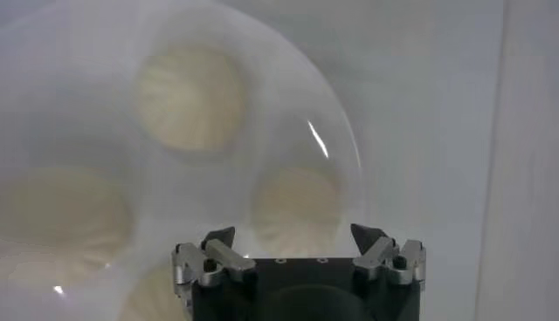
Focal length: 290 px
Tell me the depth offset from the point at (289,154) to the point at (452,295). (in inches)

Roughly 3.4in farther from the camera.

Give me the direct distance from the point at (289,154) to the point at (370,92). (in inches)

4.4in or so.

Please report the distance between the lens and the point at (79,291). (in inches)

Close to 8.1in.

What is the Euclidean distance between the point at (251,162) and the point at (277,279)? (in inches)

They're about 4.7in apart.

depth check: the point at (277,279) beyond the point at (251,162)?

No

